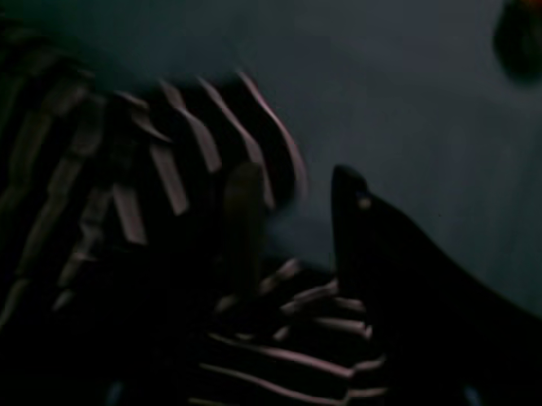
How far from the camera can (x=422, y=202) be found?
0.229 m

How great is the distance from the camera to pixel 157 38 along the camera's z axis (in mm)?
235

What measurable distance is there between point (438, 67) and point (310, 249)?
7.24 inches

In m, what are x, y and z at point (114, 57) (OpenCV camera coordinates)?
(-0.112, -0.105, 0.231)

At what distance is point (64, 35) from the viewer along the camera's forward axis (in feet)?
0.755

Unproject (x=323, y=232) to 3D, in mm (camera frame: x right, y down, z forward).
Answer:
(38, 21, 223)

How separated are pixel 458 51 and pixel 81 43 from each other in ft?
0.965

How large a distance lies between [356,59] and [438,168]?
108mm

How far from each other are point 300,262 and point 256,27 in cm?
18.3

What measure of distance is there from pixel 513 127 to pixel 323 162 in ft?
0.543

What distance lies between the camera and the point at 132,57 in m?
0.232

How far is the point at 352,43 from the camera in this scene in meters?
0.245

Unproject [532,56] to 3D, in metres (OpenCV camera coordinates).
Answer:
(0.227, -0.128, 0.249)

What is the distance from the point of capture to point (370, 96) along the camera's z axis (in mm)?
239

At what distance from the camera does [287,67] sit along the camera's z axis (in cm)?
24.0

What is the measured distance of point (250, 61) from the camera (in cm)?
23.9

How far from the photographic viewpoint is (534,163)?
238mm

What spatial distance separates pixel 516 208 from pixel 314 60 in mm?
200
